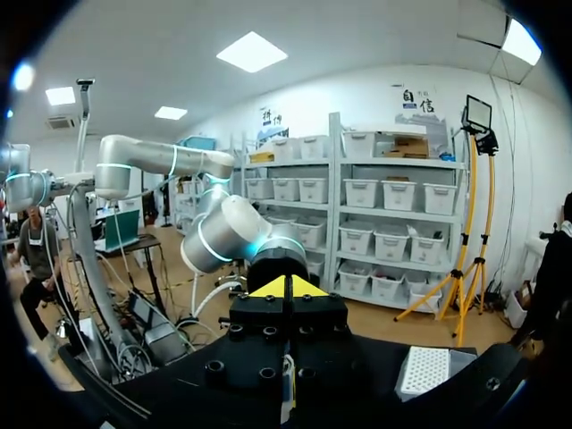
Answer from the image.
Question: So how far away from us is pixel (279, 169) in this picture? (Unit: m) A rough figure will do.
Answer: 2.4 meters

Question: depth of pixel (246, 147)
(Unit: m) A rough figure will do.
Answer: 2.2 meters

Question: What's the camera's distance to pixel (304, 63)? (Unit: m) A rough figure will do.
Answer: 1.8 meters

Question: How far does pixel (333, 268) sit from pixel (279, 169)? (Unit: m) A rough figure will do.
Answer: 1.4 meters

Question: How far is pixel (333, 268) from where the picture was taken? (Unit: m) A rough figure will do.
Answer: 1.7 meters

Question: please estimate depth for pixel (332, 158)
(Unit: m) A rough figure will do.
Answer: 1.6 meters

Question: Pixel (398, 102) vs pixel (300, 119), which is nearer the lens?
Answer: pixel (398, 102)

